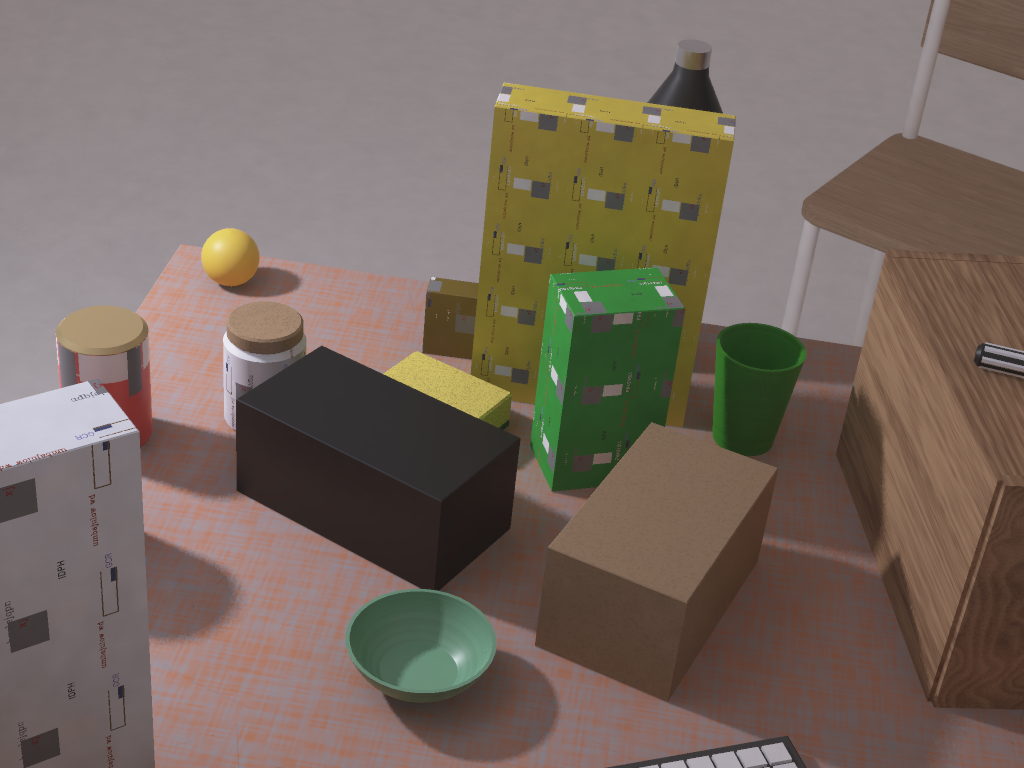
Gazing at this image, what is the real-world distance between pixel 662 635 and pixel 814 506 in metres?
0.30

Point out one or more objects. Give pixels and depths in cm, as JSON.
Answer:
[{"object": "cup", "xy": [751, 389], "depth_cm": 141.5}, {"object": "box", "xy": [602, 370], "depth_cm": 133.7}]

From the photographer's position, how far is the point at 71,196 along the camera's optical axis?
3482 mm

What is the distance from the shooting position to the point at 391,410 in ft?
4.31

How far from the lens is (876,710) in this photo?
3.976 ft

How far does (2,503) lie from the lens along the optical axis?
0.89 meters

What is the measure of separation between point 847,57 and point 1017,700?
3.54 metres

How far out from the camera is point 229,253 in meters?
1.59

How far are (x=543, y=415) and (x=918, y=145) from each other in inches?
70.22

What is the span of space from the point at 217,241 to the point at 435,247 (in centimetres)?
185.5

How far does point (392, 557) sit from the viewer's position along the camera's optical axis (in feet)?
4.20

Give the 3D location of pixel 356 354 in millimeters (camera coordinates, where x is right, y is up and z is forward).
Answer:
(-147, 28, 1546)

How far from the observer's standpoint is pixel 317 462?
128.3 centimetres

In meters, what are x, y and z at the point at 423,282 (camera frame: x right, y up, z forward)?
(-0.090, 0.103, 1.667)

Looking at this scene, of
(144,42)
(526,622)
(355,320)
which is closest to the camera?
(526,622)

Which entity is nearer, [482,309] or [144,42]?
[482,309]

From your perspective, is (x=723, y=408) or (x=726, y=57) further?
(x=726, y=57)

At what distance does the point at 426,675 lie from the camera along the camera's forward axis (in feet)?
3.92
